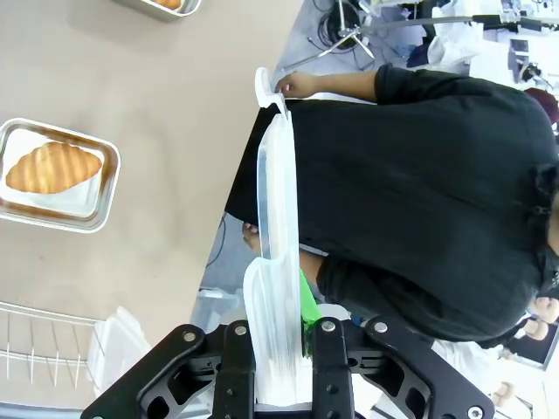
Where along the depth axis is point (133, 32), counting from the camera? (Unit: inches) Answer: 16 inches
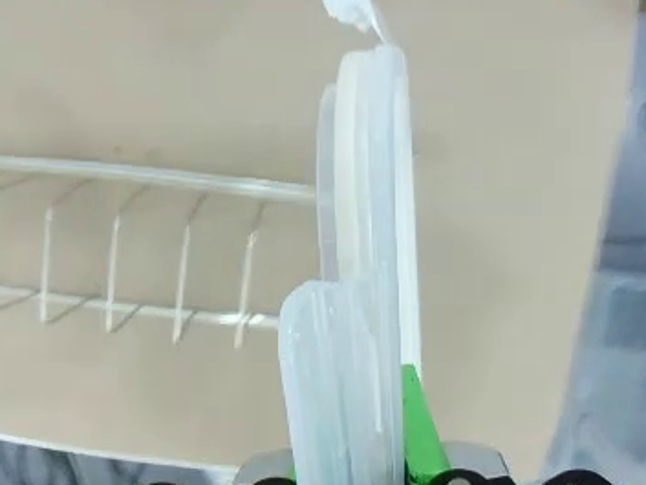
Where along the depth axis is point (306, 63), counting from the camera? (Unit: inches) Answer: 16 inches
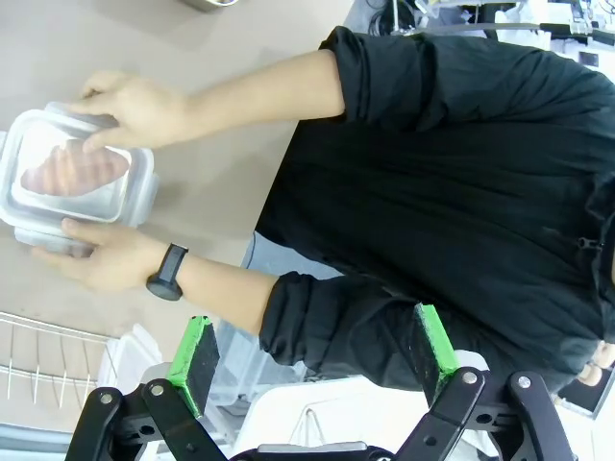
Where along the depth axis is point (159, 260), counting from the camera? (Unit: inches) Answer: 14 inches
